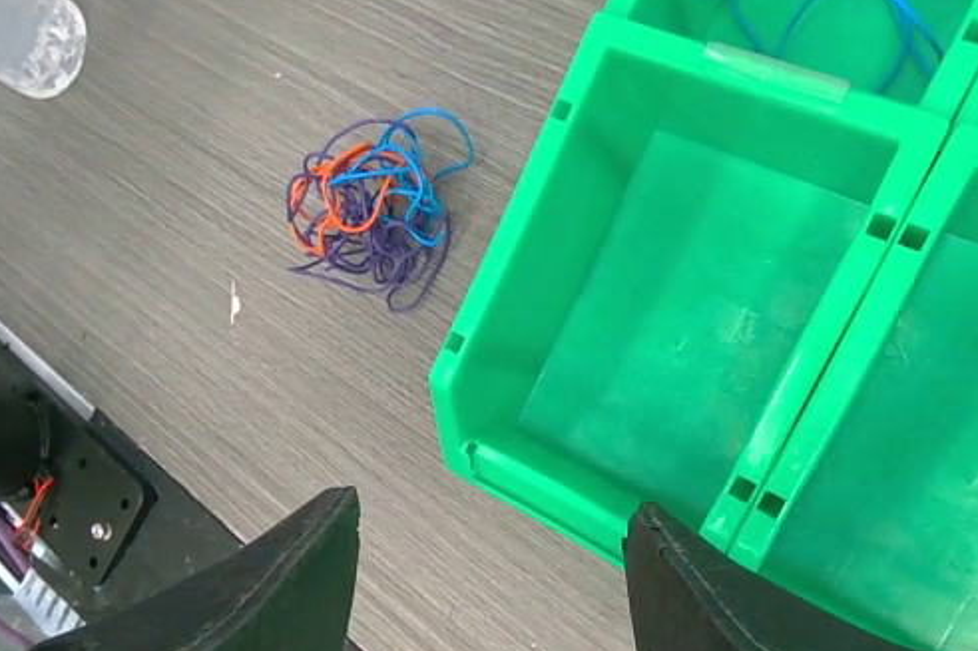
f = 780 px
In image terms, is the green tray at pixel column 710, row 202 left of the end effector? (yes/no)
No
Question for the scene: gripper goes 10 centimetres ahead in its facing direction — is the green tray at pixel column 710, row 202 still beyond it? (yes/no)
Yes
